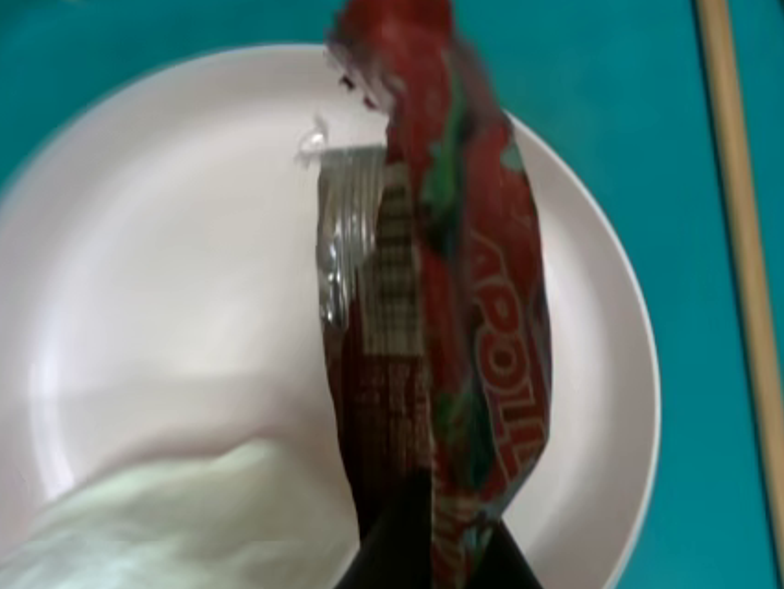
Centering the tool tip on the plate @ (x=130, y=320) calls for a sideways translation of 86 millimeters to the left.
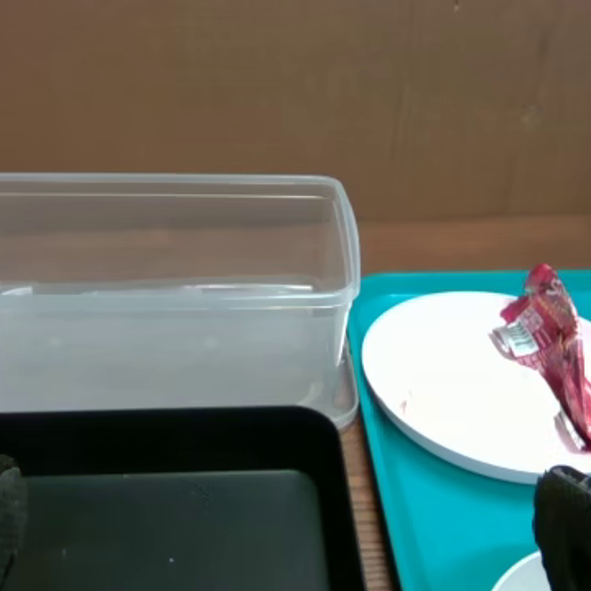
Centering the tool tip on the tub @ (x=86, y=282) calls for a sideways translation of 174 millimeters to the left.
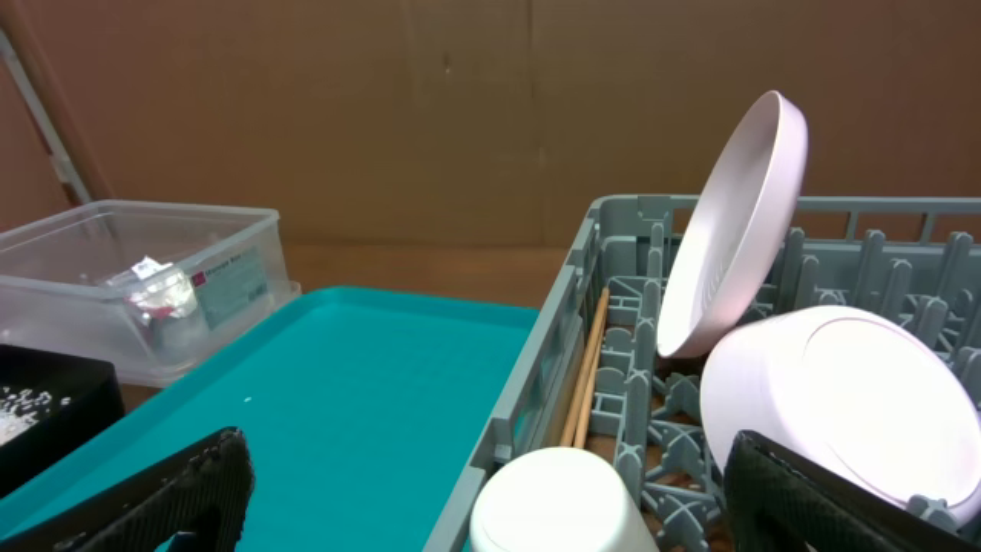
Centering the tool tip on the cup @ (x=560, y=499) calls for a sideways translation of 25 millimeters to the right.
